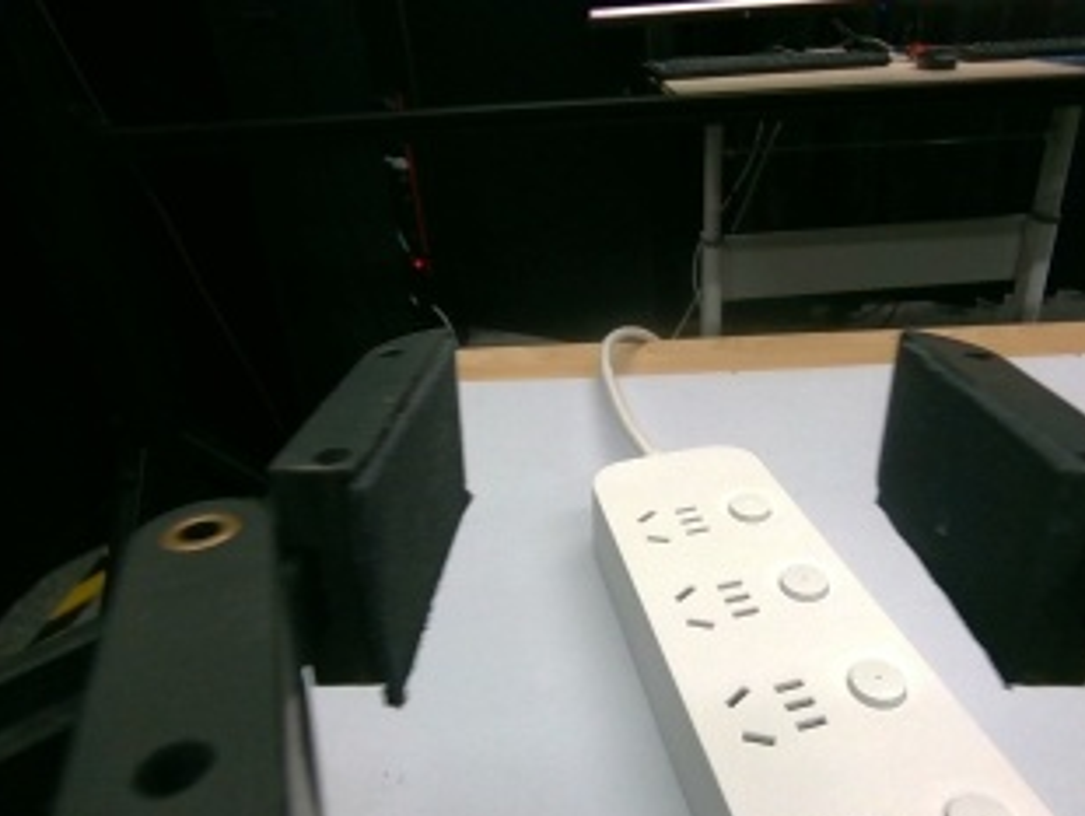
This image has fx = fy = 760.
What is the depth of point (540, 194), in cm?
205.5
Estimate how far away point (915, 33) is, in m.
1.924
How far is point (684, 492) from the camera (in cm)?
28.5
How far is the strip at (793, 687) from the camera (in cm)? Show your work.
Actual size ≈ 7.6 cm
Edges: (680, 782), (886, 612)
Apparent size = √((886 - 680)² + (782 - 612)²) = 267 px
Distance = focal length · actual size / apparent size = 760 · 7.6 / 267 = 21.6 cm
